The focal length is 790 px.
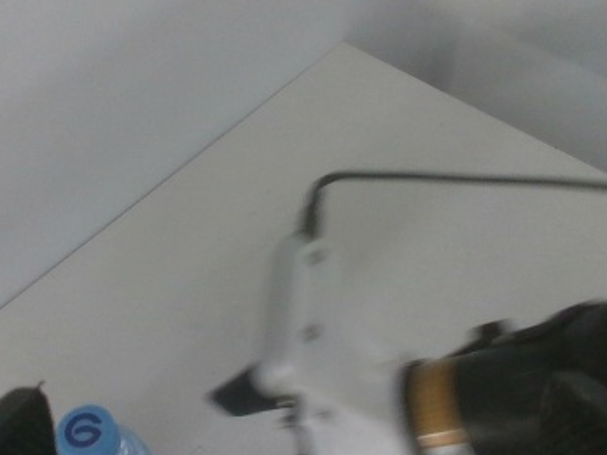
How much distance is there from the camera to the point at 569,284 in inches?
26.82

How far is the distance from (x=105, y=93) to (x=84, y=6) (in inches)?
3.21

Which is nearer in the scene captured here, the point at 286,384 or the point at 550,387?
the point at 550,387

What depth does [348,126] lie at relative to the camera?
805mm

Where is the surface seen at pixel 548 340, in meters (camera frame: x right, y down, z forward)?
(0.104, 0.048, 0.341)

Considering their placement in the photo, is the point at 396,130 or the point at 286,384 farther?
the point at 396,130

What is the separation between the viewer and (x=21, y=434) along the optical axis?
10.2 cm

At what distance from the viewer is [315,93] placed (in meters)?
0.836

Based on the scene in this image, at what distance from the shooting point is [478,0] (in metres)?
0.932

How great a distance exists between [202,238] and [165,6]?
20.4 centimetres

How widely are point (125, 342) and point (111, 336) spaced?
0.013m

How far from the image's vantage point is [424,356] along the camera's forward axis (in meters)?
0.636

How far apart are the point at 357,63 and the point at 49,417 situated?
788mm

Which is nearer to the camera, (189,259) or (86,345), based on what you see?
(86,345)

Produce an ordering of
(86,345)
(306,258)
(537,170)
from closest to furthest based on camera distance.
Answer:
(306,258), (86,345), (537,170)

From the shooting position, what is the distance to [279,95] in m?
0.834

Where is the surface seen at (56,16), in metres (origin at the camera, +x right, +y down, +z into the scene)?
(-0.172, -0.147, 0.551)

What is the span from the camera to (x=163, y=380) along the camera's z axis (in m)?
0.621

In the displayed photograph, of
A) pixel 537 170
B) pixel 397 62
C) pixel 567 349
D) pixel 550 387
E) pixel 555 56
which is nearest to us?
pixel 550 387

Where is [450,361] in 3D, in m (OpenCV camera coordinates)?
(0.067, 0.061, 0.361)

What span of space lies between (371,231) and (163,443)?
10.39 inches

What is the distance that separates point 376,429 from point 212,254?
0.379 meters

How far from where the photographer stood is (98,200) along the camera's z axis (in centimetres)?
69.1
